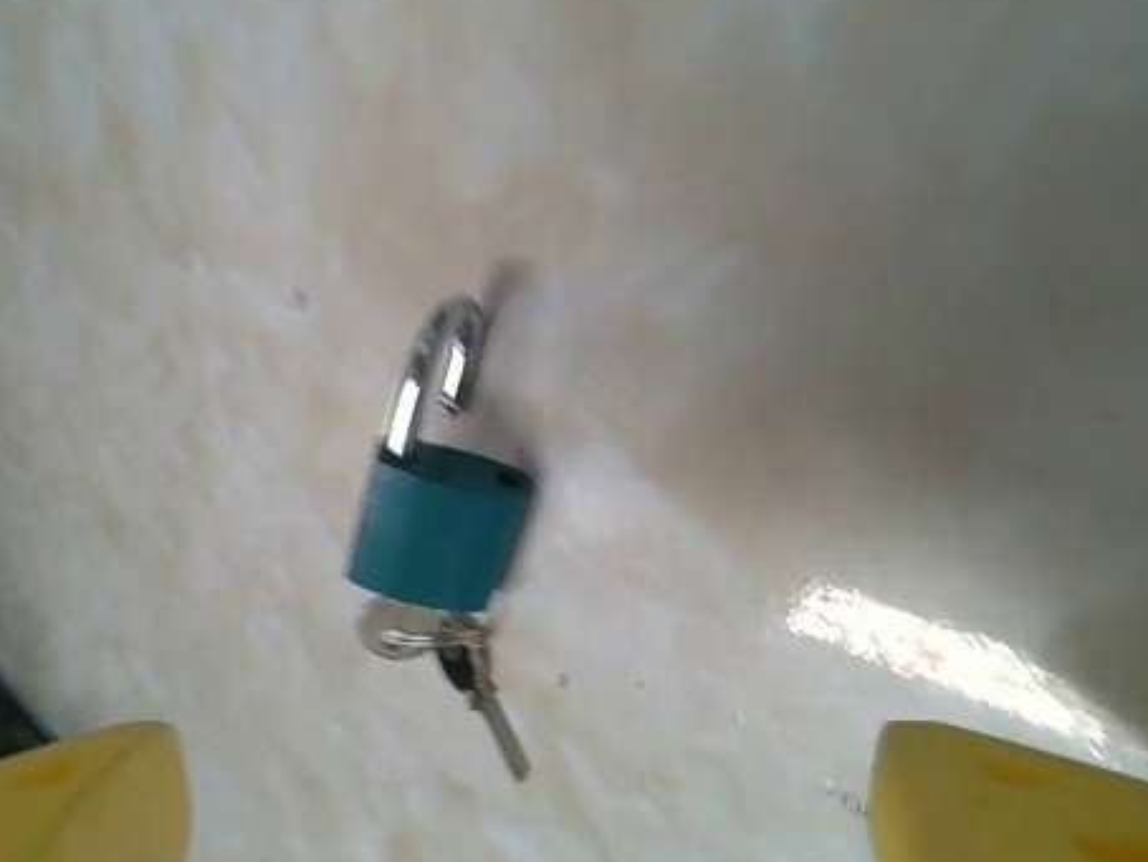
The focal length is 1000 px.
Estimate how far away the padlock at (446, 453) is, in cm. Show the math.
Physical size ≈ 2.4 cm
Endpoints: (382, 435), (528, 476)
Size in the image = √((528 - 382)² + (476 - 435)²) = 152 px
Depth = focal length × physical size / size in the image = 1000 × 2.4 / 152 = 15.8 cm
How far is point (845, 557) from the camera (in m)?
0.119
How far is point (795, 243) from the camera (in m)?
0.119
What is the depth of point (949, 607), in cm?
11.0
